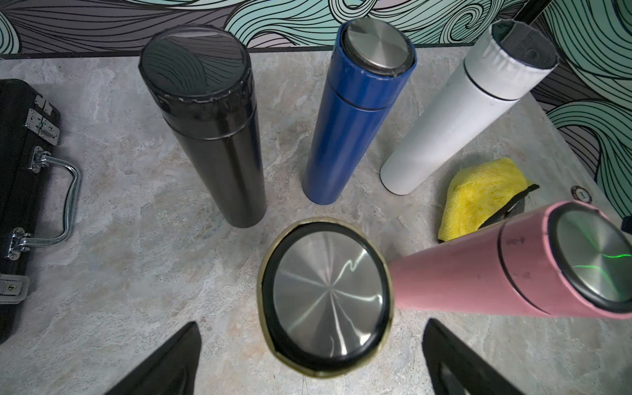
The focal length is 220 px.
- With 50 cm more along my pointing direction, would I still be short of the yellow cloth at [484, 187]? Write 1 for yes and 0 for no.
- 0
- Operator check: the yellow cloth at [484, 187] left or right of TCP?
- right
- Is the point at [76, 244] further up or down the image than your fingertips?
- up
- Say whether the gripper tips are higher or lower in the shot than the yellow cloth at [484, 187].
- lower
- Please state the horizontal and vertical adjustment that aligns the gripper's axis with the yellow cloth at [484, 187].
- 27.4 cm to the right and 5.1 cm down
